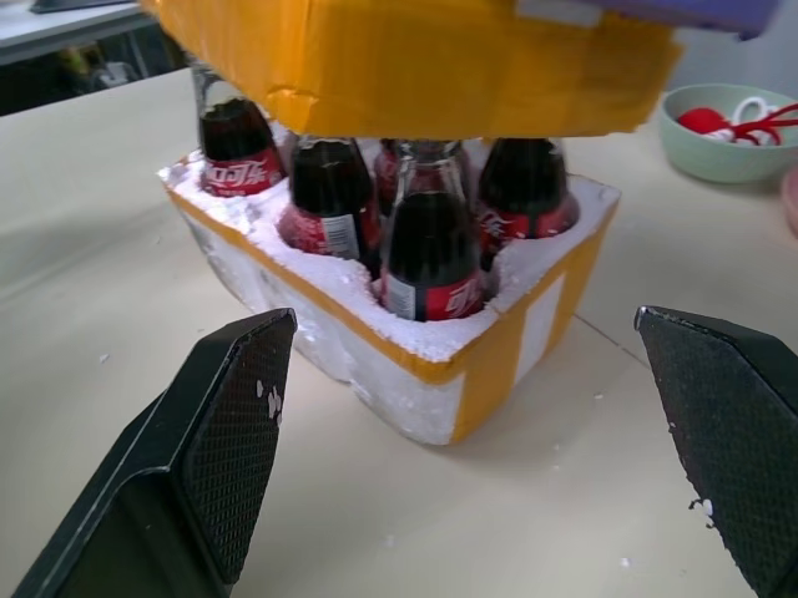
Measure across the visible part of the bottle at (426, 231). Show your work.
Actual size ≈ 3.8 cm
Edge pixels: (387, 231), (474, 231)
Size in the image = 474 − 387 = 87 px
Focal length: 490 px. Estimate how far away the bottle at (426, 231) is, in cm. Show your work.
Distance = focal length × actual size / size in the image = 490 × 3.8 / 87 = 21.4 cm
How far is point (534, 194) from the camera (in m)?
0.250
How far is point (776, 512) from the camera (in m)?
0.065
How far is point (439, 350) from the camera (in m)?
0.211
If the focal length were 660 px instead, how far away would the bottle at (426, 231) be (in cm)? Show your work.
Distance = focal length × actual size / size in the image = 660 × 3.8 / 87 = 28.8 cm
